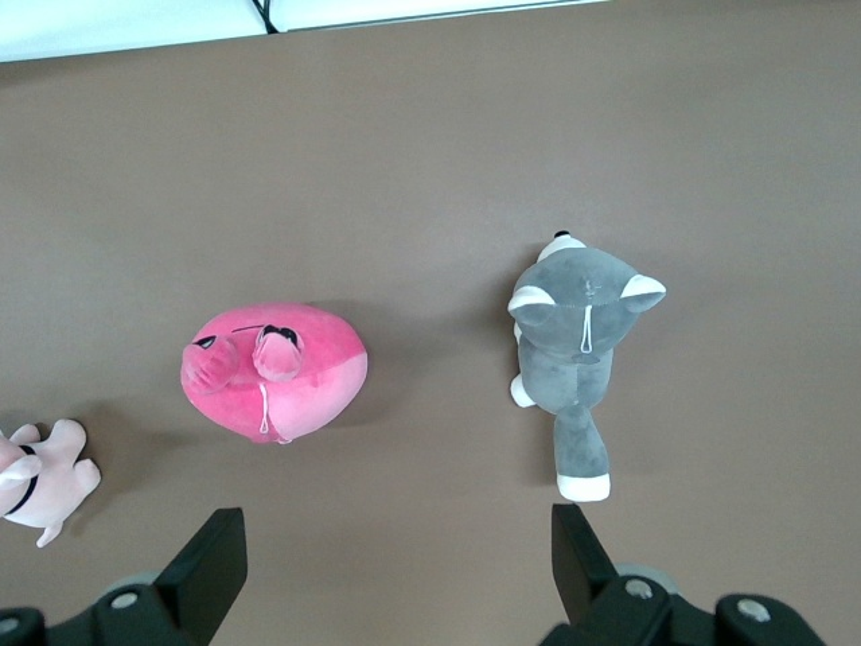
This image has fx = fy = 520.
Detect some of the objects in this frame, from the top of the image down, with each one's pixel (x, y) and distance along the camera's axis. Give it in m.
gray plush dog: [571, 308], 0.462 m
pink plush toy: [269, 372], 0.440 m
pink plush toy: [42, 483], 0.570 m

